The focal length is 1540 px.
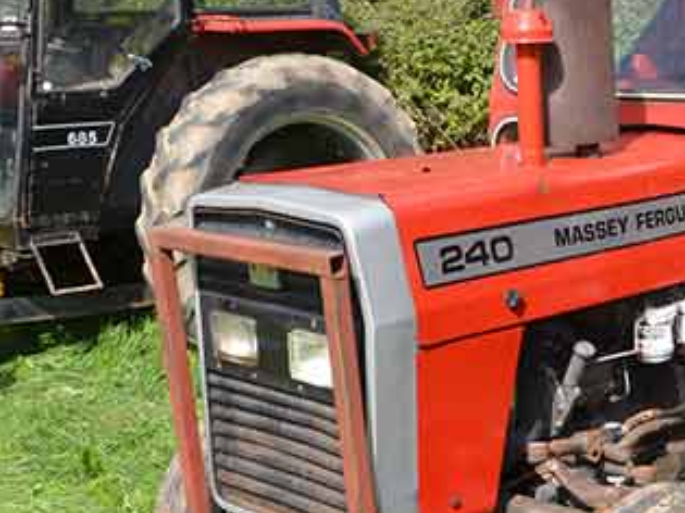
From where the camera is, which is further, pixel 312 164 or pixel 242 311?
pixel 312 164

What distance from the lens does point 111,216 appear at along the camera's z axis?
750cm

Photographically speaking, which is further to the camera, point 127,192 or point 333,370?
point 127,192

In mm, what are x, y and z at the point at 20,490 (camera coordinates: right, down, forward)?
(-1137, 837, 5710)

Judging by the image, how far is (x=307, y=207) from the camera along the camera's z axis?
3354 millimetres

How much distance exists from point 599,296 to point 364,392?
25.1 inches

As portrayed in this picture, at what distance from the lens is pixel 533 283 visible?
11.3 ft

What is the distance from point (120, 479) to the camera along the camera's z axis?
568cm

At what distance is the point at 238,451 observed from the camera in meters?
3.70

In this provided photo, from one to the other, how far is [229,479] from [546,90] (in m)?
1.20

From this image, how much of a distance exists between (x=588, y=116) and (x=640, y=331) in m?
0.54

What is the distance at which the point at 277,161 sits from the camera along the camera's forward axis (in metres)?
7.51

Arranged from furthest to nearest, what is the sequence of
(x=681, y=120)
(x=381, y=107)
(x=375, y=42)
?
(x=375, y=42)
(x=381, y=107)
(x=681, y=120)

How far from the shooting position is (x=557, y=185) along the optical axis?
3500mm

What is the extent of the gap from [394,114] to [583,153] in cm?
382

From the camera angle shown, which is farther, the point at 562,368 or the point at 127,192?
the point at 127,192

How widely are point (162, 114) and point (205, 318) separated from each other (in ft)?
12.9

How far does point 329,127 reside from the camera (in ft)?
24.4

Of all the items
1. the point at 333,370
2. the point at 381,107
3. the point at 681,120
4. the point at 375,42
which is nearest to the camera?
the point at 333,370

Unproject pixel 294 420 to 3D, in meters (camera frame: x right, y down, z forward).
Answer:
(-0.10, 0.37, 3.52)

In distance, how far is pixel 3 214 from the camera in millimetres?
7314

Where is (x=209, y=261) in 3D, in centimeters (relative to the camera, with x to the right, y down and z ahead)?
(-30, 1, 367)

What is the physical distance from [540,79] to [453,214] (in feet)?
1.38
